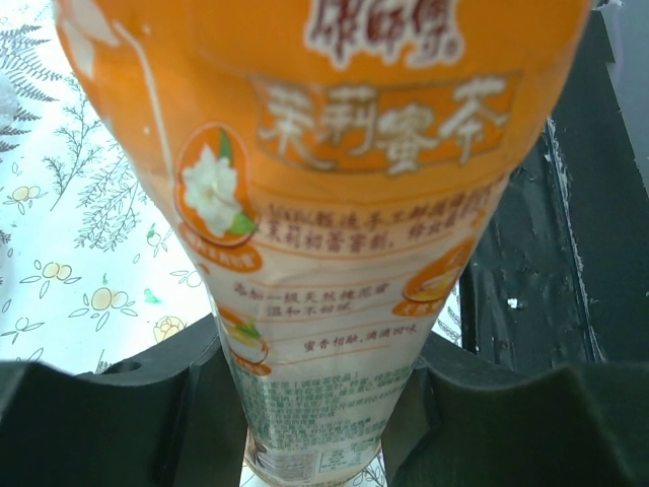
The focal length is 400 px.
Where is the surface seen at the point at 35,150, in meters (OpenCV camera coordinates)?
(-0.185, -0.064, 0.260)

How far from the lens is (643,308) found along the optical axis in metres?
0.220

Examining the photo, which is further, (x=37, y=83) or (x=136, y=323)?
(x=37, y=83)

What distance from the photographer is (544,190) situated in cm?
25.7

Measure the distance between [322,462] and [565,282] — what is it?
0.196 m

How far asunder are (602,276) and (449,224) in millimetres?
237

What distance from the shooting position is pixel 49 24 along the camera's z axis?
314mm

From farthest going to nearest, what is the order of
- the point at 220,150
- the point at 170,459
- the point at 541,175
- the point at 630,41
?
the point at 630,41
the point at 541,175
the point at 170,459
the point at 220,150

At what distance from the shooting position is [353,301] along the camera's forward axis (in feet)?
0.172

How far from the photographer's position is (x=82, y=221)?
237 millimetres

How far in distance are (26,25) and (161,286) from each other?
0.859ft

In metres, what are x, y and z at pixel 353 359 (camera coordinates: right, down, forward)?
(0.006, 0.018, 0.064)

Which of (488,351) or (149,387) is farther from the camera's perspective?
(488,351)

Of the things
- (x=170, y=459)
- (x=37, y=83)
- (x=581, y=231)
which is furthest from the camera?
(x=37, y=83)

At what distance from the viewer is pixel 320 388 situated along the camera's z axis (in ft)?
0.229

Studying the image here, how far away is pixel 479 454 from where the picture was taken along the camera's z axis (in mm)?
53

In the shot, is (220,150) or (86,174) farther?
(86,174)

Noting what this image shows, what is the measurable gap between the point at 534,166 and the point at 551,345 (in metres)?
0.121

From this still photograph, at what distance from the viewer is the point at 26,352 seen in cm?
20.3

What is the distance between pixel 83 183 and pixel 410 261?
0.850ft

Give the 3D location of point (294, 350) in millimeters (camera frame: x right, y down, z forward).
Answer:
(-3, 16, 61)

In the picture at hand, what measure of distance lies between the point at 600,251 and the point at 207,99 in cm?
26.8

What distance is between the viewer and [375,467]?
0.183 m
